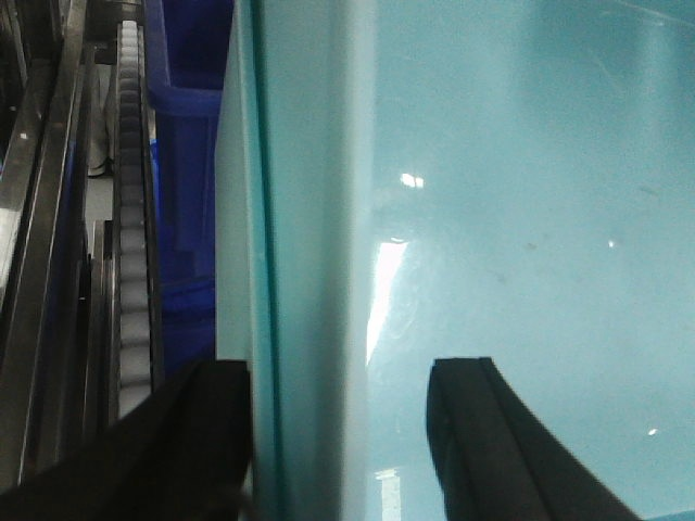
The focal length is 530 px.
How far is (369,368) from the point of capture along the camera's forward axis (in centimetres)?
21.8

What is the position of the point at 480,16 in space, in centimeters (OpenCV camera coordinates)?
(5.9, -8.9, 21.9)

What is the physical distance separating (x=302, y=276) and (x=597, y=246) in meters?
0.18

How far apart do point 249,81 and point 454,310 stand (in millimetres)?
128

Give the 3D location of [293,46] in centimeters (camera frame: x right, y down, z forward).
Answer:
(-0.9, -4.0, 11.3)

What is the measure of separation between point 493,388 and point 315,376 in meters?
0.03

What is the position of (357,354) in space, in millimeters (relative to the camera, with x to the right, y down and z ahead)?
(4, 19, 84)

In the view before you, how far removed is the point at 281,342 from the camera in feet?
0.35

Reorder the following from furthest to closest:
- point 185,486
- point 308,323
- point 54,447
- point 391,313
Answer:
point 54,447 → point 391,313 → point 308,323 → point 185,486

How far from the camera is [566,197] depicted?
23.1 cm

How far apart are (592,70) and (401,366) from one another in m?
0.15

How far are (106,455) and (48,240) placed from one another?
0.39 m

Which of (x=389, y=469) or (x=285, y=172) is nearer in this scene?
(x=285, y=172)

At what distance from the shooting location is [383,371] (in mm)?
218

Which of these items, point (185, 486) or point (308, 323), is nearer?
point (185, 486)

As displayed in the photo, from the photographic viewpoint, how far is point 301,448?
9.8cm

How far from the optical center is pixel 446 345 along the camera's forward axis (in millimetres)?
218

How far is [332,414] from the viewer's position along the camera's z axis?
0.09m

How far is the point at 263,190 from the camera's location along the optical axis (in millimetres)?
124

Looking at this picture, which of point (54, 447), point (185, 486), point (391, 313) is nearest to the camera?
point (185, 486)

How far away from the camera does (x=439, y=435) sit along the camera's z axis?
93mm

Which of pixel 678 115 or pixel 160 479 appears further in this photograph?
pixel 678 115
